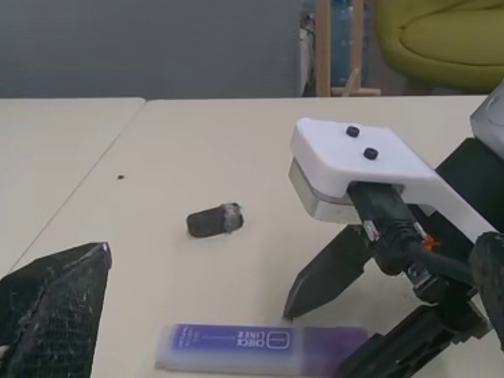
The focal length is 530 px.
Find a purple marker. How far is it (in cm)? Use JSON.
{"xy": [191, 347], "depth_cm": 28.7}
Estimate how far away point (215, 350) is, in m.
0.284
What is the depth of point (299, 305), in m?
0.297
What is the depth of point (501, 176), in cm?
21.6
